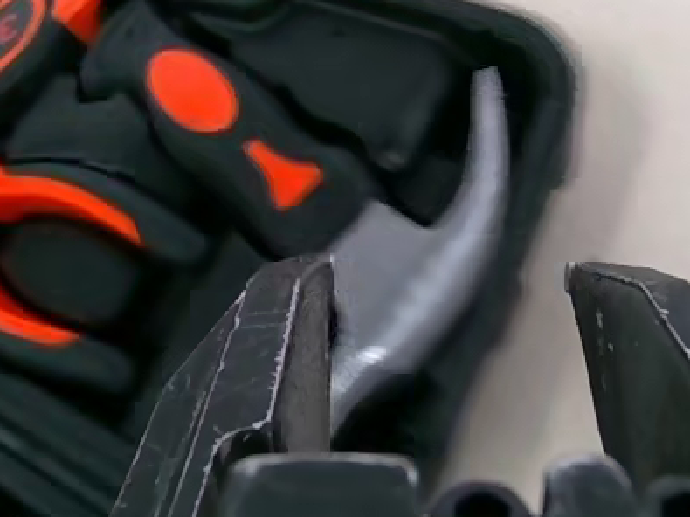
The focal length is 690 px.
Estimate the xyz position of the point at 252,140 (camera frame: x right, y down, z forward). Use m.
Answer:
(-0.024, -0.031, 0.187)

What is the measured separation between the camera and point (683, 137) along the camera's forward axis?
6.31 inches

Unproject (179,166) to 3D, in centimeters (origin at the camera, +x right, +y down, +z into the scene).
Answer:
(-4.5, -2.5, 19.6)

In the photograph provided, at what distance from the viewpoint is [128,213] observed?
19.2cm

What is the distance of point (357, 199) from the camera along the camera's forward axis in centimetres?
17.1

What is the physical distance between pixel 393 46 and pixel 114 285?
98mm

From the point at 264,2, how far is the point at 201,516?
17.0cm

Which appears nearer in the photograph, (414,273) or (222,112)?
(414,273)

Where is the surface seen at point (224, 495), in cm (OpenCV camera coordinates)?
(-1.1, 2.1, 6.4)

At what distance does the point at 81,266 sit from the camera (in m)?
0.197

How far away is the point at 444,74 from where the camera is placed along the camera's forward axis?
0.176 m

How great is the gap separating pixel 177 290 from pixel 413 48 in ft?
0.292

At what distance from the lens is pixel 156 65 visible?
8.08 inches

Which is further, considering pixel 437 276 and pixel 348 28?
pixel 348 28

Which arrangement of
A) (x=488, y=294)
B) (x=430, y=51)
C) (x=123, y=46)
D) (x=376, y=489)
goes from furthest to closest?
(x=123, y=46), (x=430, y=51), (x=488, y=294), (x=376, y=489)

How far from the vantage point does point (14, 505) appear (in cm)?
17.5

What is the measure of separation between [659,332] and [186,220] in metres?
0.140

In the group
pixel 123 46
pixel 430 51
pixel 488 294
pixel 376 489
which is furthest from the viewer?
pixel 123 46

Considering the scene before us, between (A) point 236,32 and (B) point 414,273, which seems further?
(A) point 236,32

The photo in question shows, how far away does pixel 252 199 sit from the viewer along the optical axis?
179 mm

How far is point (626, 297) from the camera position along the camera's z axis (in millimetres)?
85

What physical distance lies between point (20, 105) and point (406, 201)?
137mm
